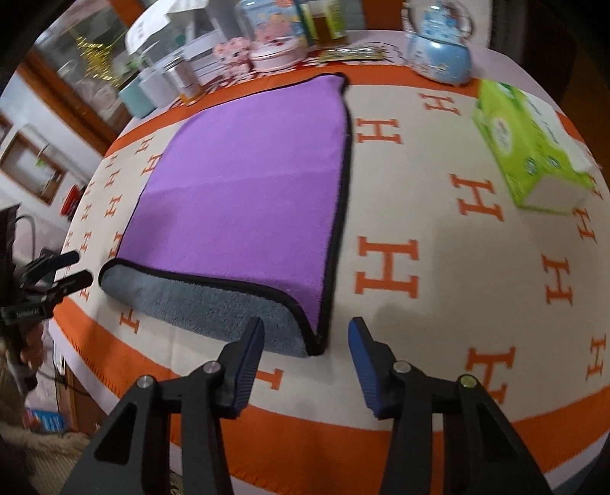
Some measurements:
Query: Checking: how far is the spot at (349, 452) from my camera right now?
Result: Close to 123 mm.
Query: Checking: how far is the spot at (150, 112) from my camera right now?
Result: Close to 435 mm.
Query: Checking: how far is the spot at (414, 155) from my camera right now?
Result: Close to 188 mm.
